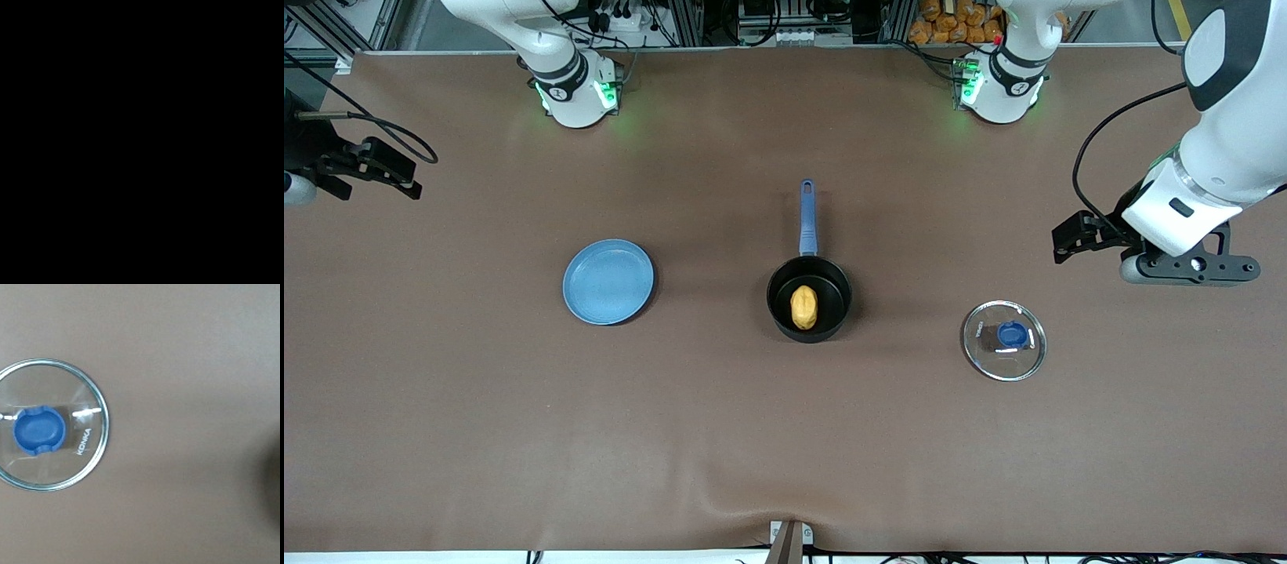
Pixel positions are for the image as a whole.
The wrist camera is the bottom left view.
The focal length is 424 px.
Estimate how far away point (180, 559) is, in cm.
58.3
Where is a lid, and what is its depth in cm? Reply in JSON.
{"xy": [41, 427], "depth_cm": 48.8}
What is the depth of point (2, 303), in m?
0.533
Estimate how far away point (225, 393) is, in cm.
55.4
